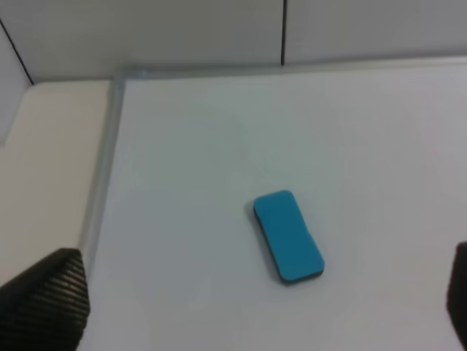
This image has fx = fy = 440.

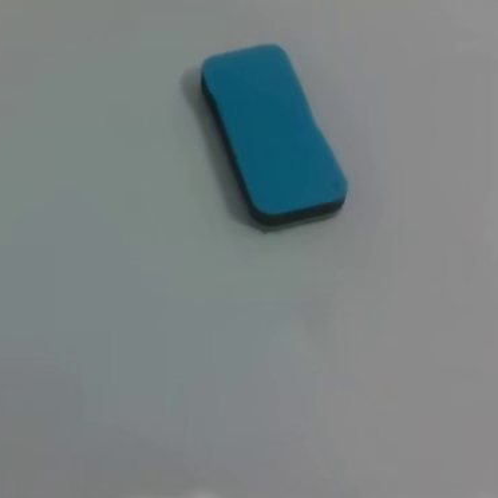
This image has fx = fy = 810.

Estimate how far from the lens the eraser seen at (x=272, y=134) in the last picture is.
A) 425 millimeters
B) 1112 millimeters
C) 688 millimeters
A
